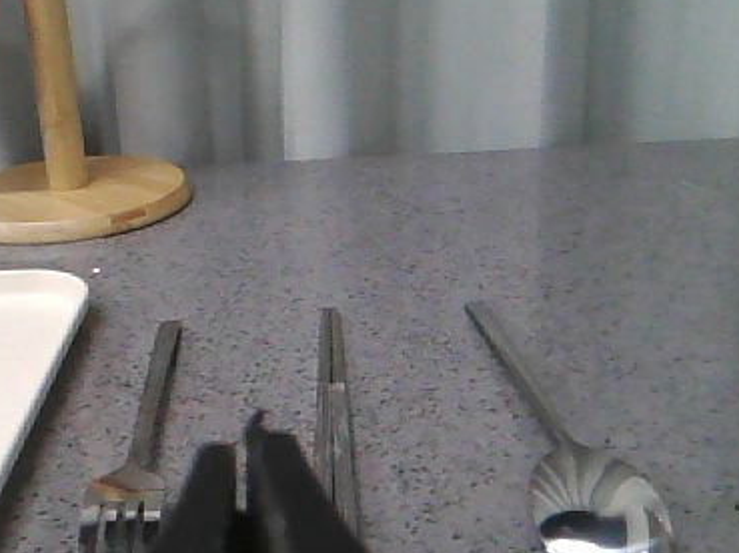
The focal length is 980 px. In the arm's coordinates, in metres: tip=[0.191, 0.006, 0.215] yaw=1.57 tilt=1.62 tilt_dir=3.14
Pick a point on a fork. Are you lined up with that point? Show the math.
Fork: at (129, 477)
Where the gripper would land if it went straight down: below the picture
Error right in the picture ~ -0.042 m
Error up in the picture ~ 0.153 m
Picture right, in the arm's axes = (cos(yaw), sin(yaw)) = (cos(1.57), sin(1.57)) = (0.001, 1.000)
Picture up, in the arm's axes = (-sin(yaw), cos(yaw)) = (-1.000, 0.001)
Move = error right * picture right + error up * picture up = -0.042 * (0.001, 1.000) + 0.153 * (-1.000, 0.001) = (-0.153, -0.042) m
New position = tip + move = (0.191, 0.006) + (-0.153, -0.042) = (0.038, -0.036) m
Length of the move = sqrt((-0.153)**2 + (-0.042)**2) = 0.159 m
Lined up (within 0.02 m)? 0.159 >= 0.02, so no
